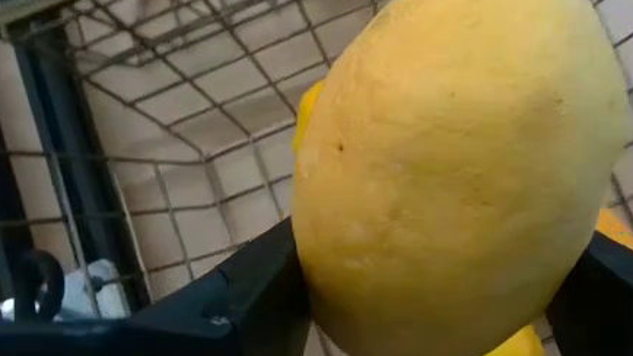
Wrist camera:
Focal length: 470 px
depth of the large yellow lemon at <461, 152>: 2.5 inches
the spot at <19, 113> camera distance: 11.7 inches
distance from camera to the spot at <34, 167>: 11.4 inches
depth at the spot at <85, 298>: 10.2 inches
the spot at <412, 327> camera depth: 3.1 inches
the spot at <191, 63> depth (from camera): 11.0 inches
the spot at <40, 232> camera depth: 11.1 inches
